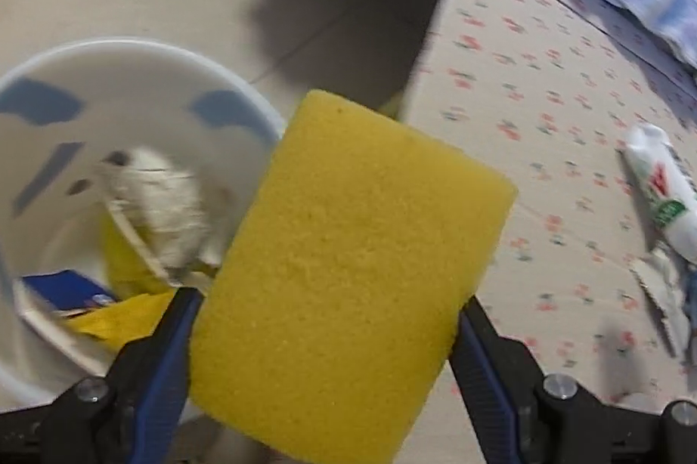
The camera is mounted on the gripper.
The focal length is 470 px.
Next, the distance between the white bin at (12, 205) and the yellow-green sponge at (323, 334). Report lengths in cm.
24.1cm or so.

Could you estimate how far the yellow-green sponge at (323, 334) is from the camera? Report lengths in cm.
Close to 10.0cm.

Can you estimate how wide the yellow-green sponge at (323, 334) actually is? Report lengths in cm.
Best guess: 5.6cm.

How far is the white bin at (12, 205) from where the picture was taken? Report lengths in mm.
That's 242mm.

